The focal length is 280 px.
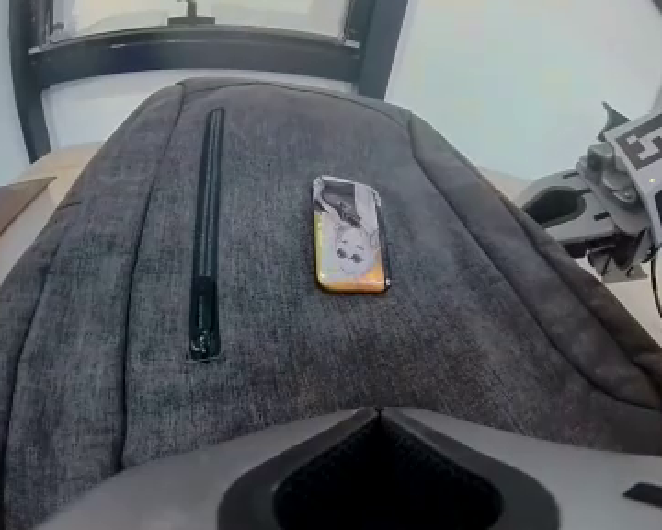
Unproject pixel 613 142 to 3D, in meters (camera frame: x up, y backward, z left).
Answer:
(0.111, -0.157, -0.239)

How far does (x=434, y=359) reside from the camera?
0.393ft

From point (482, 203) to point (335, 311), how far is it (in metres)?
0.15

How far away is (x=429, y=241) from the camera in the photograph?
0.17 metres

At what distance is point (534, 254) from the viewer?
162 millimetres

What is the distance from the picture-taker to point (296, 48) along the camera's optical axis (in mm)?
572

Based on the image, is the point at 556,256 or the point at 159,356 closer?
the point at 159,356

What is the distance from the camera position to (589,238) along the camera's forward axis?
0.551 ft

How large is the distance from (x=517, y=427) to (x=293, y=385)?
9.9 centimetres

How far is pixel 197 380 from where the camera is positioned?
0.10 meters

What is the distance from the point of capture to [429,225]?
17.9 cm

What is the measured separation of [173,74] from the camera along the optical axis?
56.5cm

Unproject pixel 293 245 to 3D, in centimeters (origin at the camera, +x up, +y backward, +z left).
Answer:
(1.0, -13.8, 1.9)

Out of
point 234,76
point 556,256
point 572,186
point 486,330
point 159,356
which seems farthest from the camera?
point 234,76

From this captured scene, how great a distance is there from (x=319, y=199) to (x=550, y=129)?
1.11 m

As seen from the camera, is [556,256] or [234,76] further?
[234,76]

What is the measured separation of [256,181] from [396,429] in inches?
5.59

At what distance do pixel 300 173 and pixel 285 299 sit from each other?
0.253 feet

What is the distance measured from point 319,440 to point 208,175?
145 millimetres

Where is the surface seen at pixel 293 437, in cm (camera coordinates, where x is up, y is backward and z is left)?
(-5.5, -8.1, 1.3)

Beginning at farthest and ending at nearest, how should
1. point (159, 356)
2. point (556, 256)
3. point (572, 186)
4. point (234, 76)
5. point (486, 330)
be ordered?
point (234, 76)
point (572, 186)
point (556, 256)
point (486, 330)
point (159, 356)

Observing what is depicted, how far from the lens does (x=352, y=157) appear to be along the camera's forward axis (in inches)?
7.09
